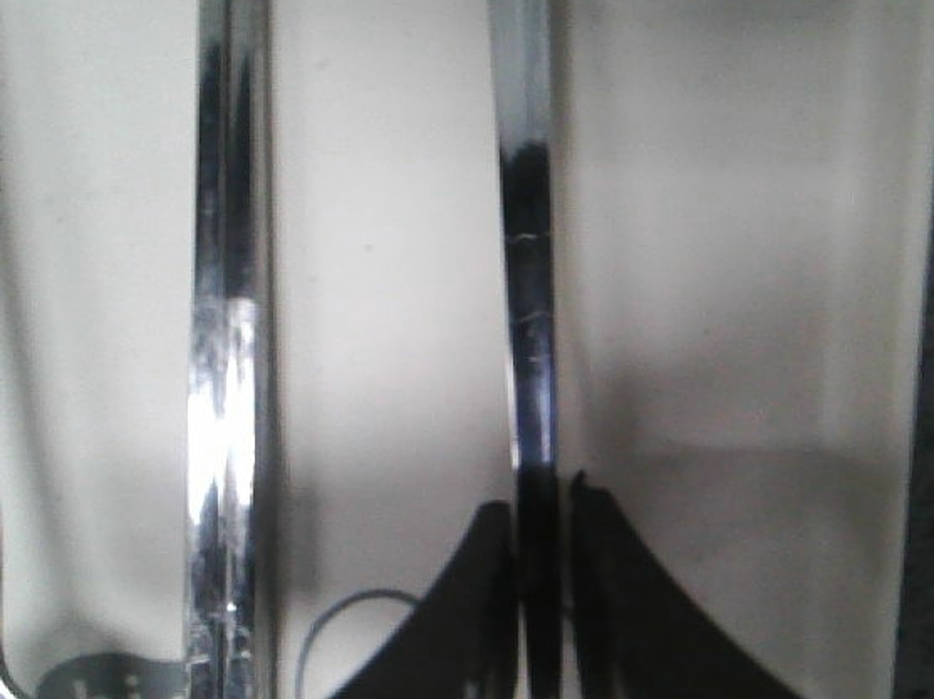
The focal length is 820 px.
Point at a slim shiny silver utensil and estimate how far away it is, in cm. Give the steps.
Position in the image: (228, 418)
Edge pixels: (191, 352), (268, 351)
Apparent size = sqrt((268 - 191)**2 + (352 - 351)**2) = 77 px
Actual size ~ 1.1 cm
Distance from the camera = focal length * actual size / apparent size = 820 * 1.1 / 77 = 11.7 cm
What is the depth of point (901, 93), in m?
0.115
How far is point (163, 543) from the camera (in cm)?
12.9
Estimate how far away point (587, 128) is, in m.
0.119
